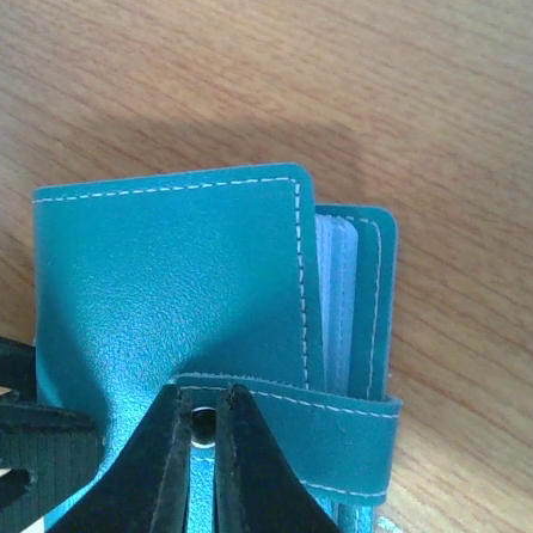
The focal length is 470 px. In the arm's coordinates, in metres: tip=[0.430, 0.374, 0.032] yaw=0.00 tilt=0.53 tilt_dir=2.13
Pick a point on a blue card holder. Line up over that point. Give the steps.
Blue card holder: at (207, 281)
Spot straight below the gripper: (234, 372)
Error right in the image ≈ 0.000 m
Error up in the image ≈ 0.025 m
Image right, in the arm's axes = (cos(yaw), sin(yaw)) = (cos(0.00), sin(0.00)) = (1.000, 0.000)
Image up, in the arm's axes = (-sin(yaw), cos(yaw)) = (0.000, 1.000)
Move = error right × image right + error up × image up = 0.000 × (1.000, 0.000) + 0.025 × (0.000, 1.000) = (0.000, 0.025) m
Goal = tip + move = (0.430, 0.374) + (0.000, 0.025) = (0.430, 0.399) m
Distance to move = √(0.000² + 0.025²) = 0.025 m
Lined up already (within 0.02 m)? 0.025 ≥ 0.02, so no
